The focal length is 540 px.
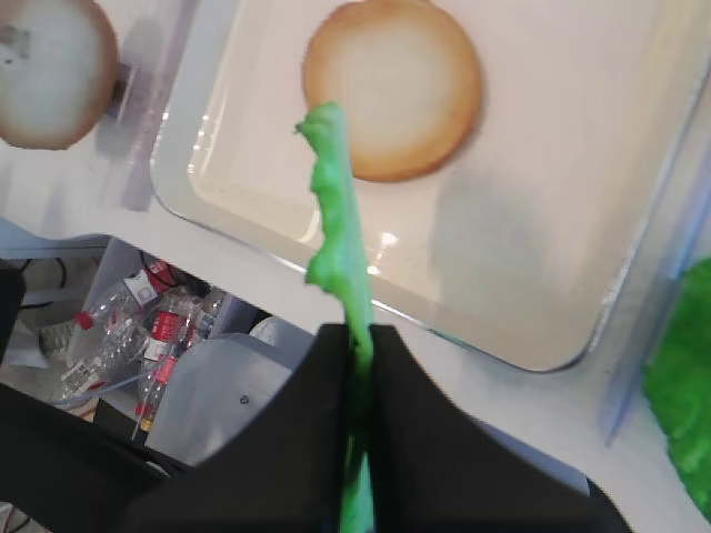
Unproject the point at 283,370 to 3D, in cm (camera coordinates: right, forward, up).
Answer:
(-8.3, 59.9, -13.3)

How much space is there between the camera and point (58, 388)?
1091mm

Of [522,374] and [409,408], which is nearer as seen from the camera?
[409,408]

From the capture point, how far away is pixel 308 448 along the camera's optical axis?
0.07m

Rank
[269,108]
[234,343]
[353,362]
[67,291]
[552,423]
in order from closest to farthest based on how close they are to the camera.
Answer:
[353,362]
[552,423]
[269,108]
[234,343]
[67,291]

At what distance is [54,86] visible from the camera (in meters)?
0.28

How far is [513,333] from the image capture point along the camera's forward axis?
11.20 inches

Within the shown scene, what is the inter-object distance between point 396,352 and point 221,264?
0.24 metres

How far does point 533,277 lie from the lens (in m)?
0.28

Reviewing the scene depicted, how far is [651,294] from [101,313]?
3.483 ft

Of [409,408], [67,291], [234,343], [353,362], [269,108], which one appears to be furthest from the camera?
[67,291]

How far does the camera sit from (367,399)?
0.11 m

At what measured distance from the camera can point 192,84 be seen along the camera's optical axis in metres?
0.31

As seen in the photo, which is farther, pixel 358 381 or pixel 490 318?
pixel 490 318

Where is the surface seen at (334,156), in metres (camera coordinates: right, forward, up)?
(-0.005, 0.116, 0.020)

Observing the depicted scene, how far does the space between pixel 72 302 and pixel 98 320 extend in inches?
12.30

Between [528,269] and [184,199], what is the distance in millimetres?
196

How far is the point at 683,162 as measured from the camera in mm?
263

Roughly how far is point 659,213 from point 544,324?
7.7cm

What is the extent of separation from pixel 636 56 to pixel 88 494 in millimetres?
426

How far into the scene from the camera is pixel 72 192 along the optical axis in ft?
1.15

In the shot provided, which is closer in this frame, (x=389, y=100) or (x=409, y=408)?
(x=409, y=408)

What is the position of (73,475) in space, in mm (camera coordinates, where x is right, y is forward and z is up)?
(-196, 376, -156)
